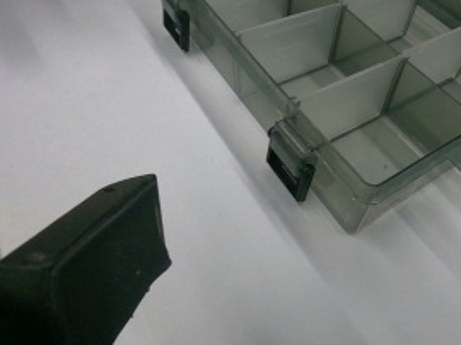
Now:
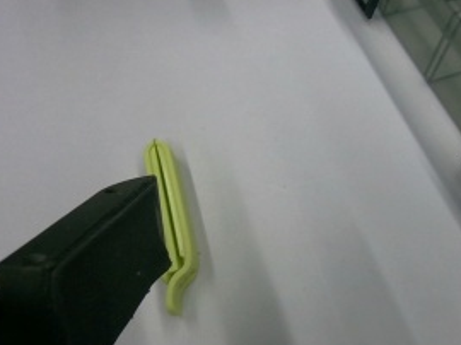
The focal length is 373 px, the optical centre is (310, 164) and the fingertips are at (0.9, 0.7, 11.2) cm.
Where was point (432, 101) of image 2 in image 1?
[245, 114]
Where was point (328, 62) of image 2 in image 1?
[147, 92]
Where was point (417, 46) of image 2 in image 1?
[227, 70]
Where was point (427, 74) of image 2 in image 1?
[237, 92]
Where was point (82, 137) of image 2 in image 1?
out of view
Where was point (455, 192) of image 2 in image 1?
[263, 187]
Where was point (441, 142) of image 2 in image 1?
[251, 146]
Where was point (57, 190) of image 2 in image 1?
out of view
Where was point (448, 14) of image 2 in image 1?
[228, 35]
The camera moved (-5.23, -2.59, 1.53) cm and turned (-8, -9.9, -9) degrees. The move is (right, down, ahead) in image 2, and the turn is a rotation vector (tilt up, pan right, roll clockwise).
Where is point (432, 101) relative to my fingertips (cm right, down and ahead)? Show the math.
Match in image 1: (245, 114)
Lens distortion: small
Corrected for the turn = (245, 114) rotated by (8, 9.9, 9) degrees = (322, 56)
Disparity in x = 322 - 432 = -110 px
Pixels from centre = 322 - 310 = 12 px
Depth = (focal length × move right - pixels from centre × move ahead) / disparity = (373 × (-5.23) - 12 × 1.53) / (-110) = (-1950.79 - 18.36) / (-110) = -1969.15 / (-110) = 17.9 cm
Right of the camera = (x - centre x) × depth / focal length = (432 - 310) × 17.9 / 373 = 5.9 cm
Down from the camera = (y - centre y) × depth / focal length = (101 - 164) × 17.9 / 373 = -3.0 cm
Offset = (right, down, depth) - fingertips = (5.9, -3.0, 17.9) - (0.9, 0.7, 11.2) = (5.0, -3.7, 6.7) cm
Would the fingertips close on that exact spot? no
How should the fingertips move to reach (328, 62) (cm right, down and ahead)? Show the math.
Match in image 1: (147, 92)
Lens distortion: small
Corrected for the turn = (147, 92) rotated by (8, 9.9, 9) degrees = (231, 22)
Disparity in x = 231 - 328 = -97 px
Pixels from centre = 231 - 310 = -79 px
Depth = (focal length × move right - pixels from centre × move ahead) / disparity = (373 × (-5.23) - (-79) × 1.53) / (-97) = (-1950.79 - (-120.87)) / (-97) = -1829.92 / (-97) = 18.9 cm
Right of the camera = (x - centre x) × depth / focal length = (328 - 310) × 18.9 / 373 = 0.9 cm
Down from the camera = (y - centre y) × depth / focal length = (62 - 164) × 18.9 / 373 = -5.2 cm
Offset = (right, down, depth) - fingertips = (0.9, -5.2, 18.9) - (0.9, 0.7, 11.2) = (0.0, -5.9, 7.7) cm
Would the fingertips close on that exact spot? no
